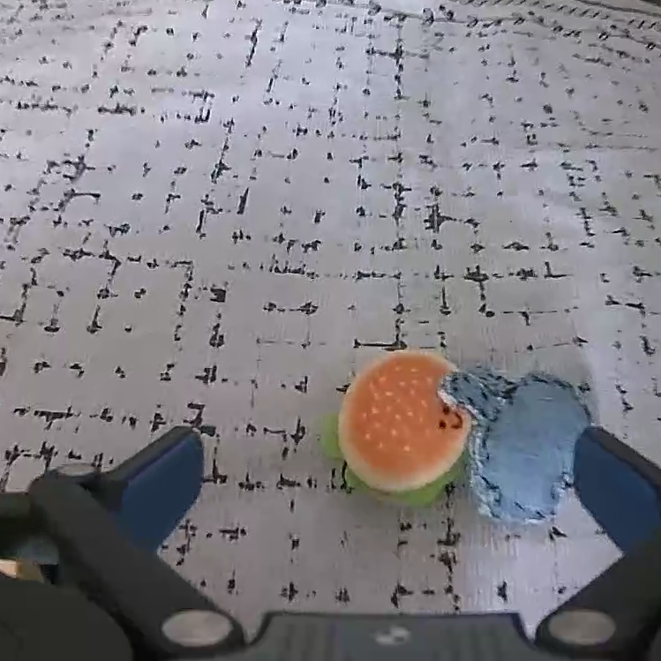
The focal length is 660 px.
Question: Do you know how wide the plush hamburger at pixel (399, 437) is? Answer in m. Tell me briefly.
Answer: Close to 0.05 m.

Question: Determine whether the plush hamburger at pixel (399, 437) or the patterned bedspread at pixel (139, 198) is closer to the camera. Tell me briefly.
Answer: The plush hamburger, by the look of it.

